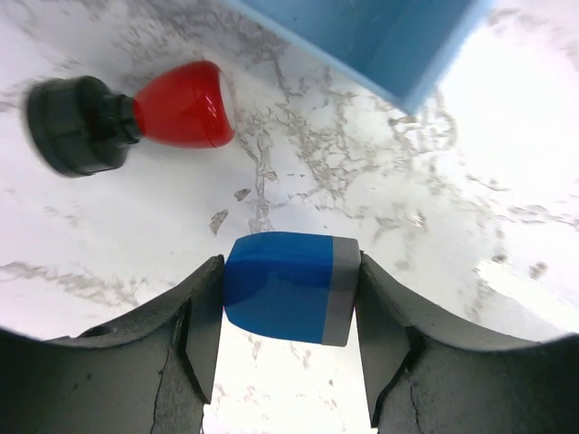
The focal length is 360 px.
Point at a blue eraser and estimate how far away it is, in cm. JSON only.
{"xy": [290, 284], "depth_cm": 12.9}
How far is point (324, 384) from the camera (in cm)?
24.3
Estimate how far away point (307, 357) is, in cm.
23.3
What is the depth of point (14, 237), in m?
0.199
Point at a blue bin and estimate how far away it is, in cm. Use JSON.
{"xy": [394, 45], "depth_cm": 12.9}
